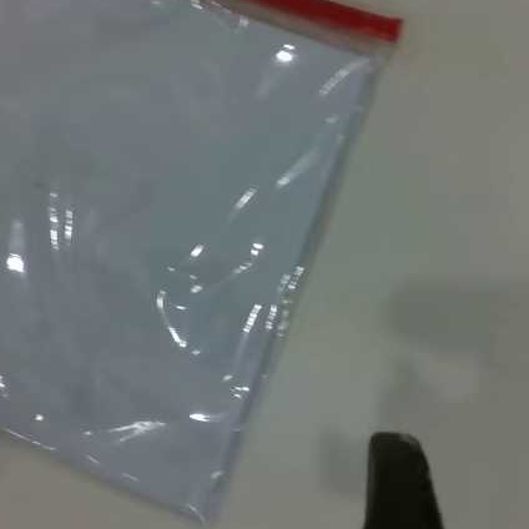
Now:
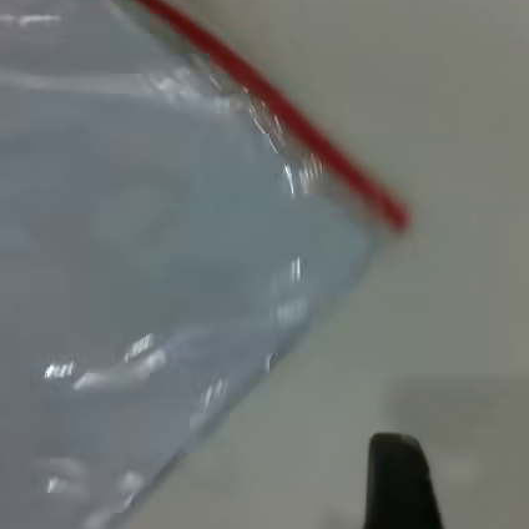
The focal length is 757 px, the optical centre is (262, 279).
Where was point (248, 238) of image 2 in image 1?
[185, 161]
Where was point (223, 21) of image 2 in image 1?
out of view
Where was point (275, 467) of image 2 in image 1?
[247, 382]
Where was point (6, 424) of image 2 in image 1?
out of view
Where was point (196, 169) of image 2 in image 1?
[120, 97]
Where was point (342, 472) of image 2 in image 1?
[314, 375]
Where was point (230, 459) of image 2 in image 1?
[202, 382]
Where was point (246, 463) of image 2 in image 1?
[219, 383]
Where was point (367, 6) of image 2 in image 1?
out of view
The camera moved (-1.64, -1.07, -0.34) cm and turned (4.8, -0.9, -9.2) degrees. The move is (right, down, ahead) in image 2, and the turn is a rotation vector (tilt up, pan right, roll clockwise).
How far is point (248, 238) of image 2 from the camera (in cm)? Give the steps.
Same point in image 1: (185, 161)
Lens distortion: small
With the camera's turn undone = (185, 161) rotated by (-4.8, 0.9, 9.2) degrees = (212, 215)
Shift in x = 212 - 248 = -36 px
Pixels from centre = 212 - 262 = -50 px
Depth = (focal length × move right - pixels from centre × move ahead) / shift = (757 × (-1.64) - (-50) × (-0.34)) / (-36) = (-1241.48 - 17) / (-36) = -1258.48 / (-36) = 35.0 cm
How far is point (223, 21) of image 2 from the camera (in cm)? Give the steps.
Same point in image 1: out of view, so can't triangulate
Depth ≈ 37.4 cm
